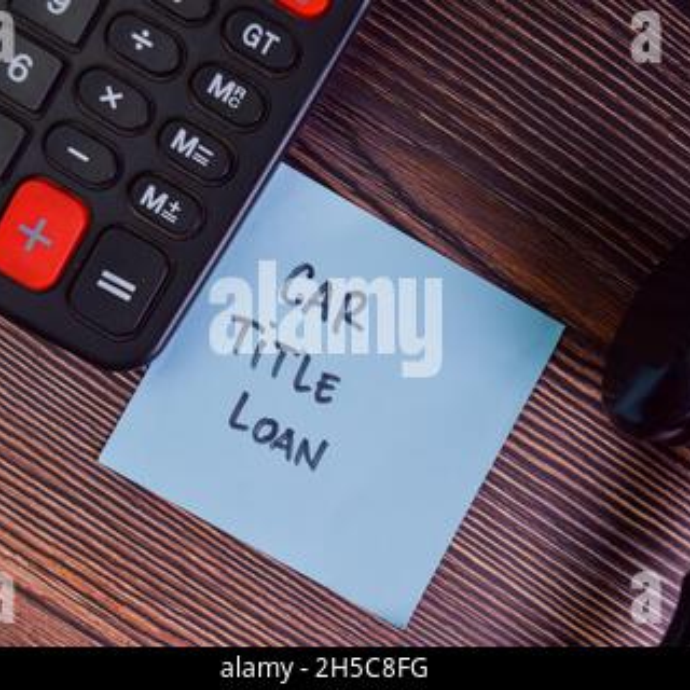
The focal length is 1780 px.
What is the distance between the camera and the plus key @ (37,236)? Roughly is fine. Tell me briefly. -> It's about 360 millimeters away.
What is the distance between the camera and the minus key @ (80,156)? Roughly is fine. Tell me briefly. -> About 359 millimeters from the camera.
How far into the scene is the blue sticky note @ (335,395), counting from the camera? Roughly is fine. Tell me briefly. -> It's 399 millimeters away.
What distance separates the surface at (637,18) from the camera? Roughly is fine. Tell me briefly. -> It's 389 millimeters away.
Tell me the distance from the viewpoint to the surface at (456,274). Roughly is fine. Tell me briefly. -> 395 millimeters.
